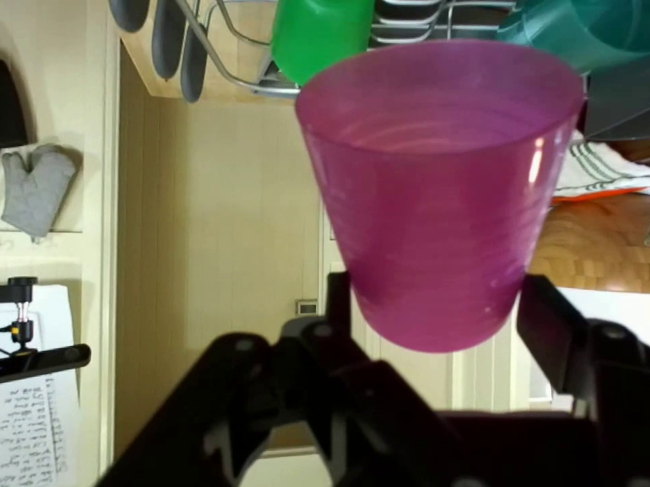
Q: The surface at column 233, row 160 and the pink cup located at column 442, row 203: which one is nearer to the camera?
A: pink cup located at column 442, row 203
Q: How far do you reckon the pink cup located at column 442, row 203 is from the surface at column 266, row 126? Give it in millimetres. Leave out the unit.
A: 2940
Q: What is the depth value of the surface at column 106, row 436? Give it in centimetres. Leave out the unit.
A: 196.3
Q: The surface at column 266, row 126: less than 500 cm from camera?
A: yes
